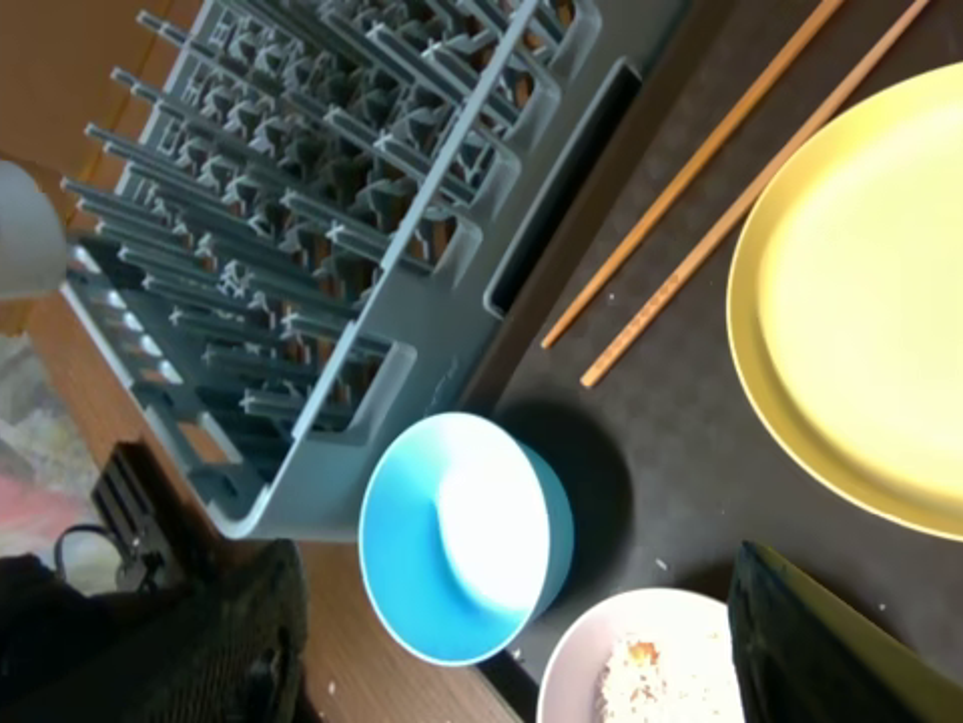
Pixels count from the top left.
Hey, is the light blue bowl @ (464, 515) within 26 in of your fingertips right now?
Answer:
Yep.
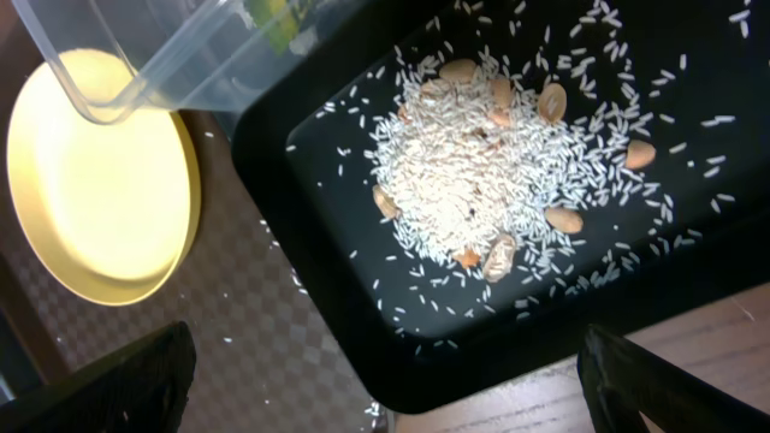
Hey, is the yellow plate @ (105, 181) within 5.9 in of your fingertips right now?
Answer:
Nope.
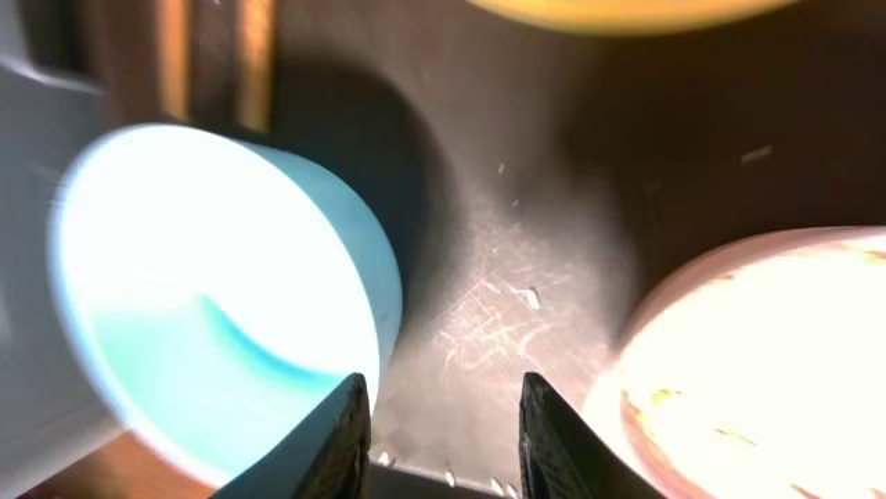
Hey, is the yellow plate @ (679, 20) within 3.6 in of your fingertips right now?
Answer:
Nope.
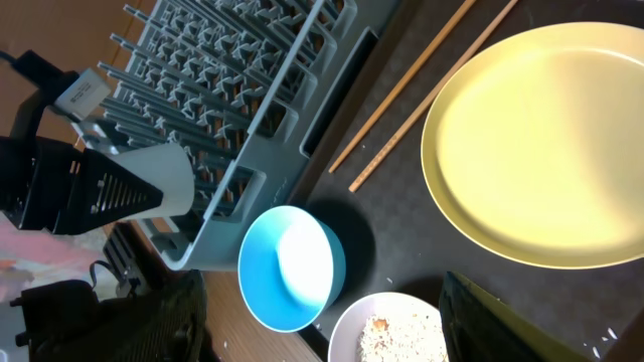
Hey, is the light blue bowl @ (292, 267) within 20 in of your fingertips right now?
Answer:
Yep.
